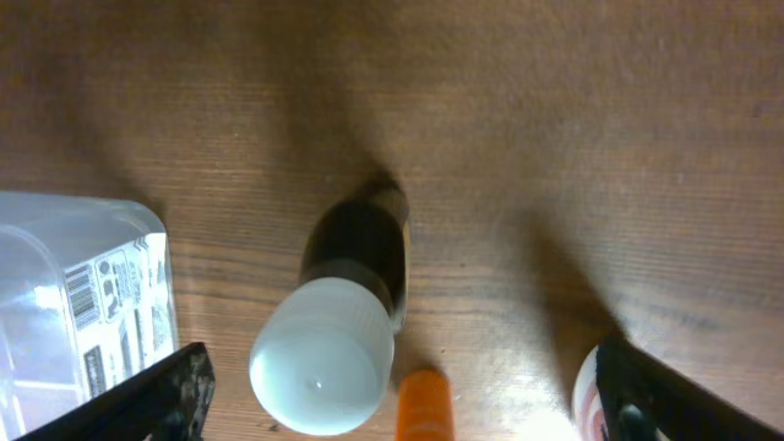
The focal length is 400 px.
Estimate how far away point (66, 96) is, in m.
0.189
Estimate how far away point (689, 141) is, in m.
0.171
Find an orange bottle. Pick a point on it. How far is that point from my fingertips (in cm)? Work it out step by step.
Where the fingertips would meet: pixel (387, 365), depth ≈ 9.5 cm
Orange bottle: pixel (425, 410), depth ≈ 17.9 cm
Forward = object depth - fingertip depth = 17.9 - 9.5 = 8.4 cm
Right of the fingertips ≈ 1.7 cm
Down from the fingertips ≈ 5.2 cm
Straight-line distance = sqrt(forward^2 + right^2 + down^2) = sqrt(8.4^2 + 1.7^2 + 5.2^2) = 10.0 cm
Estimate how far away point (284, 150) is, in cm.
18.6
